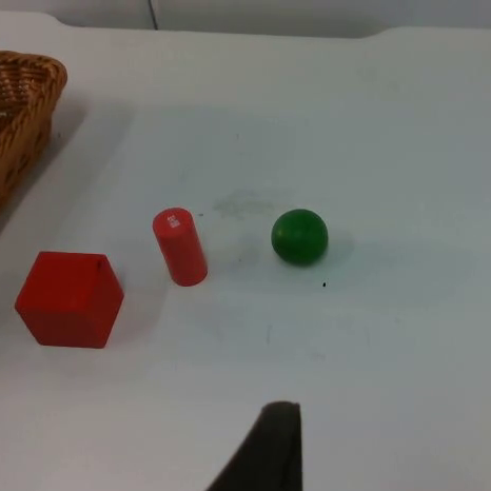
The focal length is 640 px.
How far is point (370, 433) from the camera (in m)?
0.415
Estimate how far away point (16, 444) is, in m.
0.420
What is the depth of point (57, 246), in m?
0.532
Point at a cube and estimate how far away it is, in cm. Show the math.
Location: (70, 298)
Opposite edges: (17, 297), (121, 302)
Apparent size = sqrt((121 - 17)^2 + (302 - 297)^2) = 104 px
True size ≈ 7.3 cm
Depth = focal length * true size / apparent size = 640 * 7.3 / 104 = 44.9 cm
